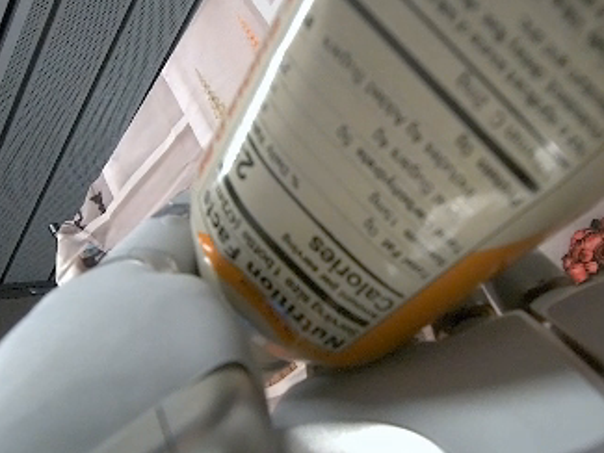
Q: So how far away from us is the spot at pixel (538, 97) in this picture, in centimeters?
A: 5.1 cm
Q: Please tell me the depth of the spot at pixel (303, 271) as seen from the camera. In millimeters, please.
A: 71 mm
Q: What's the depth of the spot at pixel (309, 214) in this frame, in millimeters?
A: 66 mm
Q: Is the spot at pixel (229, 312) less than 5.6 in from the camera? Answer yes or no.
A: yes
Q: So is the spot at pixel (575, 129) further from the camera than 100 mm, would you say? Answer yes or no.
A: no
